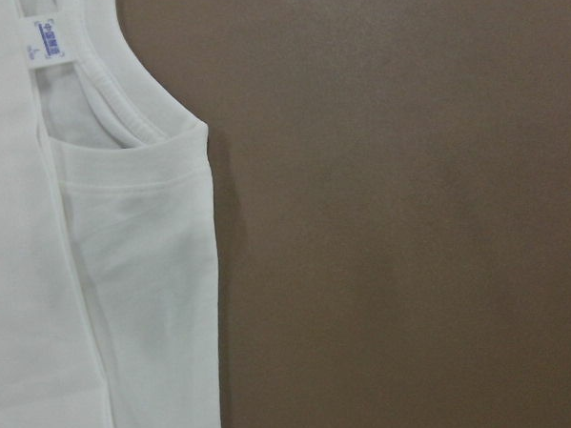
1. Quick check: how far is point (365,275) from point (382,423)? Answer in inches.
2.5 inches.
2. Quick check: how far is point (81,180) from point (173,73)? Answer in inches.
2.9 inches.
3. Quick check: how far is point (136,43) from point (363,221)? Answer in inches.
6.1 inches.
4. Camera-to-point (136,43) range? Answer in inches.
9.4 inches.
